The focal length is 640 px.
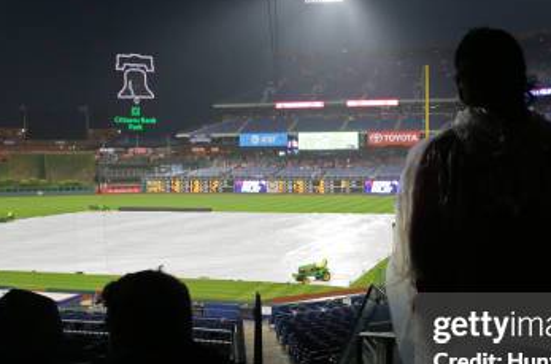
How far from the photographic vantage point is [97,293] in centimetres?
2196

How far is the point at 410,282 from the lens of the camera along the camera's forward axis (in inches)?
81.3

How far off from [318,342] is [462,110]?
1009cm

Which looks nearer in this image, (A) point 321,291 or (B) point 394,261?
(B) point 394,261

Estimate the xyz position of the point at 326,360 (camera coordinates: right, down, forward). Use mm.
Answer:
(863, 3024, 10710)

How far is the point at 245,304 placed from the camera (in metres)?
20.7

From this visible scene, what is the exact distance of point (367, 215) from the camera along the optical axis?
4882cm

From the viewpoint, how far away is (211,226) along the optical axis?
42843mm

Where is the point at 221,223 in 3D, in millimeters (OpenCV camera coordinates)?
(-3674, 2889, 44730)

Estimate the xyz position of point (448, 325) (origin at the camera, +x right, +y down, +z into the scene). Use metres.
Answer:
(0.55, 0.45, 1.98)

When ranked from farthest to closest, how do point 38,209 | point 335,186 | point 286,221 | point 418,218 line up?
point 335,186
point 38,209
point 286,221
point 418,218

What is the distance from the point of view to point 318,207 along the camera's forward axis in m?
57.7

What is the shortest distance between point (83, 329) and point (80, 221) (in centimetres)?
3754

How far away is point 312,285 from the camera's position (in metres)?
23.8

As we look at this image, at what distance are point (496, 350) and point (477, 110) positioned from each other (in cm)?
79

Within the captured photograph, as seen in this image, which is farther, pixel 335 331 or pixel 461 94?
pixel 335 331

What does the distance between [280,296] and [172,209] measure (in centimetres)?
3446

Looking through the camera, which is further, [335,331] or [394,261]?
[335,331]

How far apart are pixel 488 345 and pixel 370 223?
137 feet

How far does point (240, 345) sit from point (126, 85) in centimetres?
5844

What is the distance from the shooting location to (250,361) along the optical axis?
12.9m

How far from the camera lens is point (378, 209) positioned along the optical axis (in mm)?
54764

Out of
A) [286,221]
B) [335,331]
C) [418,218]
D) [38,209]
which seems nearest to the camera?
[418,218]
